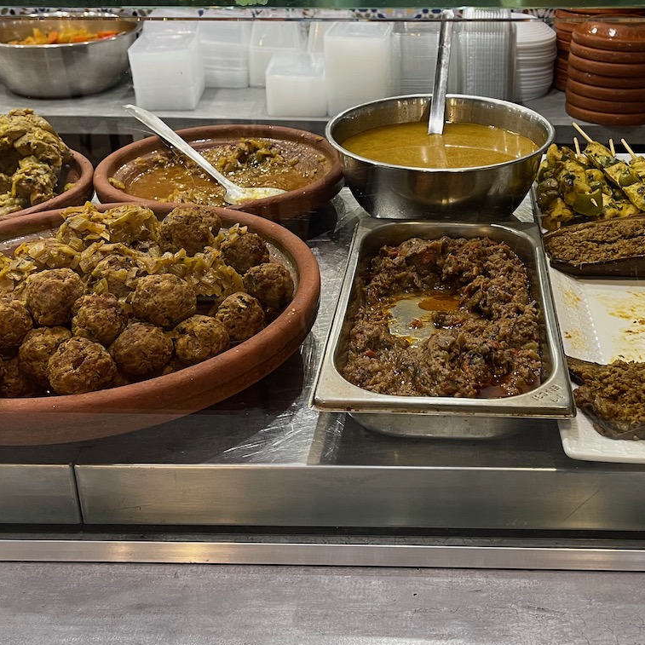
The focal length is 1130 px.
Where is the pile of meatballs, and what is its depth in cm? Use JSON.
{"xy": [83, 305], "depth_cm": 116.9}
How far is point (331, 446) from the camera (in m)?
1.181
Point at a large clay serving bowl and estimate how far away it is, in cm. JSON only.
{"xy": [89, 404], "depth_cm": 110.6}
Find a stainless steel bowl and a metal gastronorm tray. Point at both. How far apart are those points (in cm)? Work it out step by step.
Stainless steel bowl: pixel (440, 182), depth ~ 144.5 cm
Metal gastronorm tray: pixel (414, 405), depth ~ 112.6 cm
Difference across the image ~ 24.5 cm
Depth difference = 144.5 - 112.6 = 31.9 cm
Distance = sqrt(difference across the image**2 + depth difference**2) = sqrt(24.5**2 + 31.9**2) = 40.2 cm
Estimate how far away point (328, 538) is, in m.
1.176
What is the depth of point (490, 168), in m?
1.446
